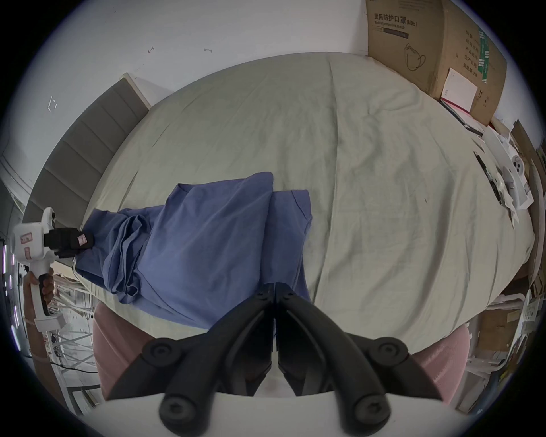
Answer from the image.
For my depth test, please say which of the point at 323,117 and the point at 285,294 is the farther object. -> point at 323,117
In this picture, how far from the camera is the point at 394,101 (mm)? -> 246
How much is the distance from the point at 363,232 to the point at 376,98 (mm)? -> 348
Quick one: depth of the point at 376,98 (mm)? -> 258
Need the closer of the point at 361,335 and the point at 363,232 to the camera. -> point at 361,335
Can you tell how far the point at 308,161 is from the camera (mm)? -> 209
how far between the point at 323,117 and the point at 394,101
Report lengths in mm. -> 224
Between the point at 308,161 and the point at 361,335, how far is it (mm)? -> 216
